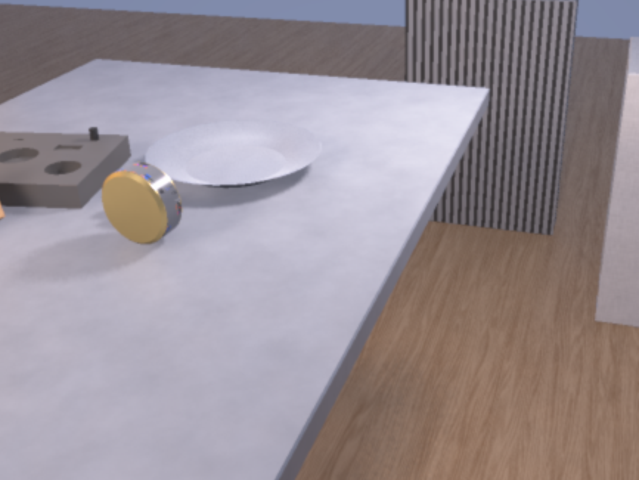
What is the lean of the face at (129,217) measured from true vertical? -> 0°
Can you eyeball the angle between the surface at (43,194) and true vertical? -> 0°
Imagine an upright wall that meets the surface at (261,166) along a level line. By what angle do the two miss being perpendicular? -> 0°
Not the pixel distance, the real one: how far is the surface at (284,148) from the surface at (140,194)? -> 0.299 metres
